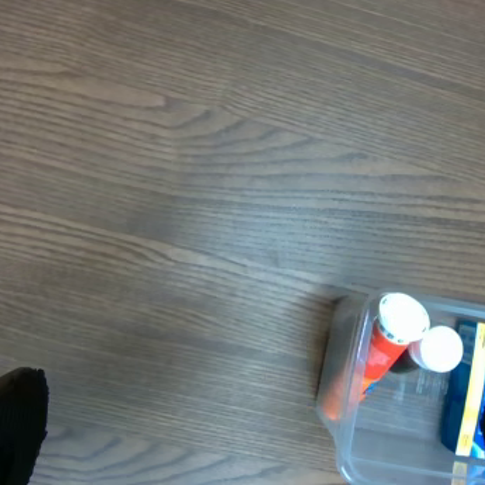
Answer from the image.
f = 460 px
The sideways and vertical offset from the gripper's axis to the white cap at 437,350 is 0.113m right and 0.126m down.
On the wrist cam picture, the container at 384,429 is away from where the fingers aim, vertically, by 0.261m down.
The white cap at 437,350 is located 0.233m from the end effector's fingertips.
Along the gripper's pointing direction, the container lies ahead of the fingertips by 0.214m.
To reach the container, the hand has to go right.
